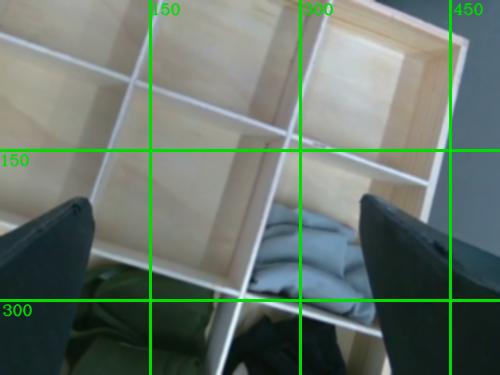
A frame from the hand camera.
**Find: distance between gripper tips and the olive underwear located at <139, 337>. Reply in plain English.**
The gap is 19.9 cm.

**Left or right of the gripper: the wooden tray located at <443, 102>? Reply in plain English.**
Looks like right.

